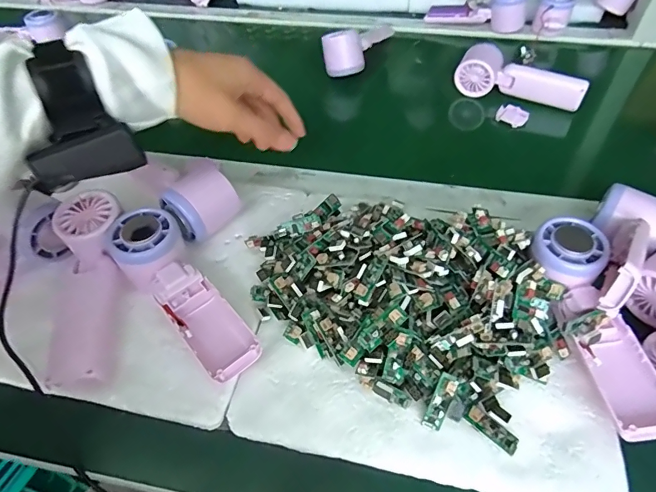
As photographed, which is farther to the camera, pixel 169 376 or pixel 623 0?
pixel 623 0

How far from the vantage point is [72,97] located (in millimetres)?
297

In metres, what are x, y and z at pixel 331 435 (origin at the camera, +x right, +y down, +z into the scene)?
(0.003, 0.133, 0.310)

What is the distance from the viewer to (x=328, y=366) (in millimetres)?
339

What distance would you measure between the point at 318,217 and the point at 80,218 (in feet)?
0.669

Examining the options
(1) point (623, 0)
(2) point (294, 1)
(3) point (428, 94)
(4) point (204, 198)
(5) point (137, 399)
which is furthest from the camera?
(3) point (428, 94)

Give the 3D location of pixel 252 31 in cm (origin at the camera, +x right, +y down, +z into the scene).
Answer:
(-15.2, -43.2, 87.7)

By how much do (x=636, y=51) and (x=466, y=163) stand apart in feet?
1.049

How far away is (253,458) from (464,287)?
0.249m

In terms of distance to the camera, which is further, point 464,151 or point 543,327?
point 464,151

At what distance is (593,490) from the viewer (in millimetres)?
280

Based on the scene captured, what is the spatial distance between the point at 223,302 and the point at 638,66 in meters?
0.772

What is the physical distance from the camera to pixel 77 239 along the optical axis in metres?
0.367

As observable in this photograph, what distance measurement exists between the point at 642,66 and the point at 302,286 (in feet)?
2.350

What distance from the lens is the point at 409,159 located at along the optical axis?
2.801 feet

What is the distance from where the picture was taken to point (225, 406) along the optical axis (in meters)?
0.327

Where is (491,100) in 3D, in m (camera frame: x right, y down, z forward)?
(0.228, -0.204, 0.602)

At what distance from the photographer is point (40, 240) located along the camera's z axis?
1.285 ft

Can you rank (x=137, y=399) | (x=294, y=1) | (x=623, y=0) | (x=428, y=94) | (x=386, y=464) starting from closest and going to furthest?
1. (x=386, y=464)
2. (x=137, y=399)
3. (x=623, y=0)
4. (x=294, y=1)
5. (x=428, y=94)

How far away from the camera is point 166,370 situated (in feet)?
1.123

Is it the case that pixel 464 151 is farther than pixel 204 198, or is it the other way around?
pixel 464 151

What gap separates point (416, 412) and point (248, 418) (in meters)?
0.121

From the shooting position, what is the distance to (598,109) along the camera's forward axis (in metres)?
0.765
